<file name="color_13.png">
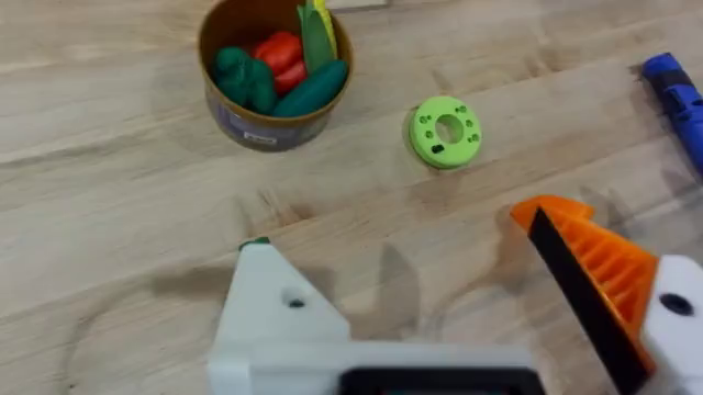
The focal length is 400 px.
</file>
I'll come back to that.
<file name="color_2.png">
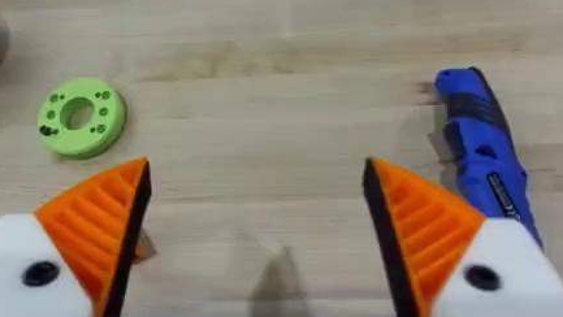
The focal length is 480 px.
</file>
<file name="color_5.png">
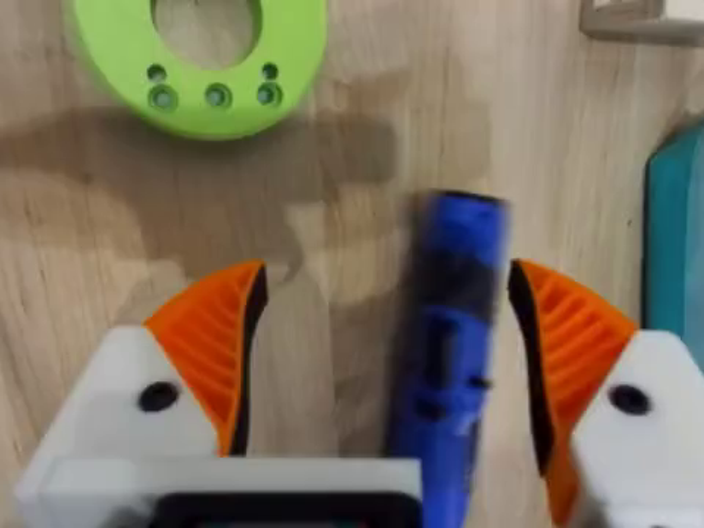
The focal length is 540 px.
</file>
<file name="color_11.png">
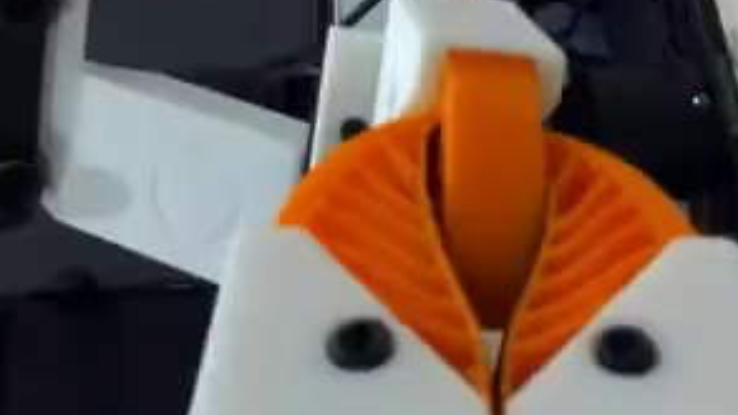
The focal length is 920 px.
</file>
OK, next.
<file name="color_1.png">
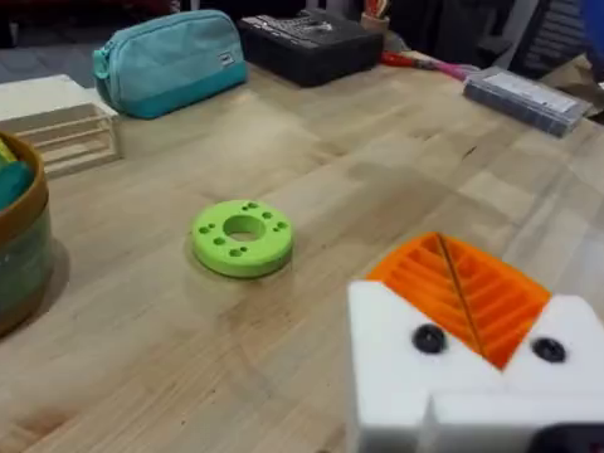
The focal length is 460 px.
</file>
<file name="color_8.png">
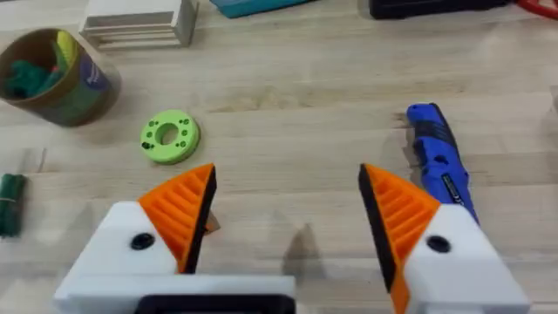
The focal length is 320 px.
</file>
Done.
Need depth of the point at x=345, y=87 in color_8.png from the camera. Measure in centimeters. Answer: Approx. 50 centimeters.
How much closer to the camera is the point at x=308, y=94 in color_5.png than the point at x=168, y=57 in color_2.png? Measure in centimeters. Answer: 28 centimeters.
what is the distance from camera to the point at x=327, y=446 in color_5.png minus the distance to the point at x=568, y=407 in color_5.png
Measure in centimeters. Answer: Approx. 14 centimeters.
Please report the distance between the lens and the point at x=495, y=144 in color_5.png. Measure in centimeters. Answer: Approx. 27 centimeters.
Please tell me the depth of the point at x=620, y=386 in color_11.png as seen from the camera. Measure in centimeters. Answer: Approx. 13 centimeters.
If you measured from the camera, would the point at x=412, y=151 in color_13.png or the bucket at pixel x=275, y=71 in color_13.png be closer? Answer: The bucket at pixel x=275, y=71 in color_13.png.
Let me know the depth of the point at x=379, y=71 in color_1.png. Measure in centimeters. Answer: Approx. 85 centimeters.
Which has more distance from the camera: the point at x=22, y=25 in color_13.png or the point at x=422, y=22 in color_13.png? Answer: The point at x=422, y=22 in color_13.png.
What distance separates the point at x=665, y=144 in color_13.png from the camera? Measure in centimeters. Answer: Approx. 59 centimeters.
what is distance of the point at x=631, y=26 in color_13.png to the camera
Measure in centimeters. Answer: Approx. 63 centimeters.
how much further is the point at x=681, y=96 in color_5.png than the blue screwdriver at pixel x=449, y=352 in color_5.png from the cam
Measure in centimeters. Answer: Approx. 6 centimeters.
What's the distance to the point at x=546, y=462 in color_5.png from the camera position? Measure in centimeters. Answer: Approx. 14 centimeters.
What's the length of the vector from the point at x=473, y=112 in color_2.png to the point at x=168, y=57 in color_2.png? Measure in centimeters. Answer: Approx. 31 centimeters.
